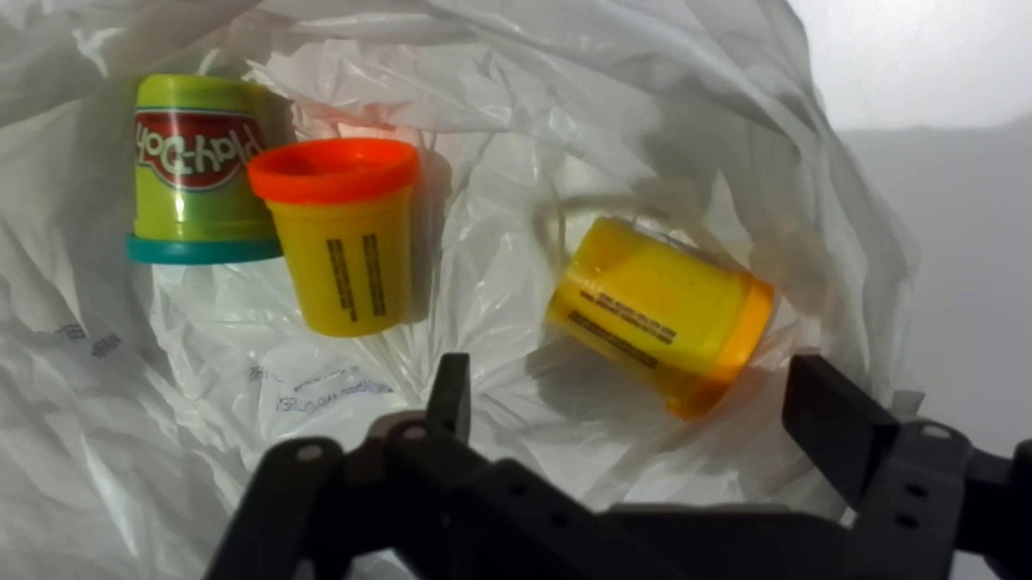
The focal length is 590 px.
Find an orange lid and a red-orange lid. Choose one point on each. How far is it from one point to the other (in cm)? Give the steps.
Orange lid: at (745, 340), depth ≈ 16.8 cm
Red-orange lid: at (335, 187), depth ≈ 16.8 cm
Offset across the image ≈ 12.4 cm
Depth offset = 16.8 - 16.8 = 0.0 cm
Straight-line distance = √(offset across the image² + depth offset²) = √(12.4² + 0.0²) = 12.4 cm
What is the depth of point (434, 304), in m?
0.222
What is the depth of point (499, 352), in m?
0.226
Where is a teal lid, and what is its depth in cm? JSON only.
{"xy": [202, 251], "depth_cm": 18.1}
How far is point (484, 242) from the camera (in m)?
0.213
